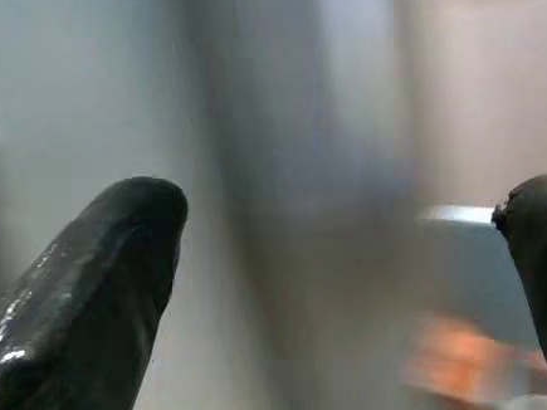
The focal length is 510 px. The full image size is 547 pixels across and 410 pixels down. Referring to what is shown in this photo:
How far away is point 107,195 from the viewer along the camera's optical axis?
8.5 centimetres

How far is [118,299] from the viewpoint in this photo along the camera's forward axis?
0.070 meters

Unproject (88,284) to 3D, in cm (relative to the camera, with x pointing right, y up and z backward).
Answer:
(-2.2, -0.9, -6.3)

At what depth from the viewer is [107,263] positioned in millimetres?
67

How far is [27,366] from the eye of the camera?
2.32 inches

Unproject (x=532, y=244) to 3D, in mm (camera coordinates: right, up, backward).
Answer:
(44, -7, -83)

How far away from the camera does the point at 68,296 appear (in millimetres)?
62

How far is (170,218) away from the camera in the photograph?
87mm

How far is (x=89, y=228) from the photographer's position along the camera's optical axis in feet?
0.253

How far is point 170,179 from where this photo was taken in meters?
0.115

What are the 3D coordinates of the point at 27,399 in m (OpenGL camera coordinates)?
(-0.027, -0.021, -0.059)

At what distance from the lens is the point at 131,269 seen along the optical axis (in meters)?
0.073
